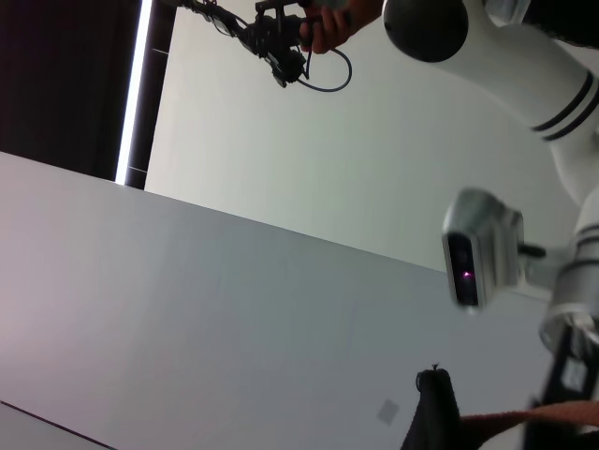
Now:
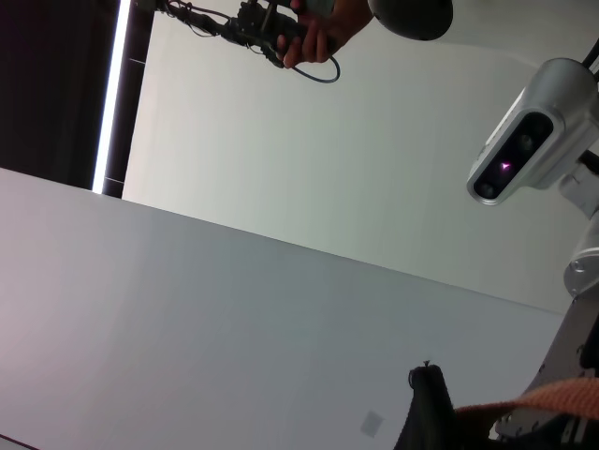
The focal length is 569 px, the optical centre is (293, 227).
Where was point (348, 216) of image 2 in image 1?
[367, 207]
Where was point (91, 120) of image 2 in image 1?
[114, 110]
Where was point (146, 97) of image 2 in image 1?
[169, 88]
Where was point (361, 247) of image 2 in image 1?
[380, 239]
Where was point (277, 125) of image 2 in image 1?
[298, 116]
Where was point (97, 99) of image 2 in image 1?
[121, 89]
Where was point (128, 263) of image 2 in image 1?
[154, 254]
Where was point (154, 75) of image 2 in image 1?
[177, 66]
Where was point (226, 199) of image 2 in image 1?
[246, 189]
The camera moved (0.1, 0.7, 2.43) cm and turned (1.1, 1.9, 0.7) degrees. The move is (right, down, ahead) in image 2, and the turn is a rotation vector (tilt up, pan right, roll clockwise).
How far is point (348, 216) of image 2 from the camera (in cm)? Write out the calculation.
Same point in image 1: (367, 207)
Lens distortion: small
Corrected for the turn = (367, 207) rotated by (-1.1, -1.9, -0.7) degrees = (348, 217)
Disparity in y = 217 - 216 = 1 px, too small to triangulate
Depth: about 256.4 cm
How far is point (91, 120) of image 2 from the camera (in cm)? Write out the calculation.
Same point in image 1: (114, 110)
Lens distortion: small
Corrected for the turn = (114, 110) rotated by (-1.1, -1.9, -0.7) degrees = (92, 122)
Disparity in y = 122 - 120 = 2 px, too small to triangulate
Depth: about 337.0 cm
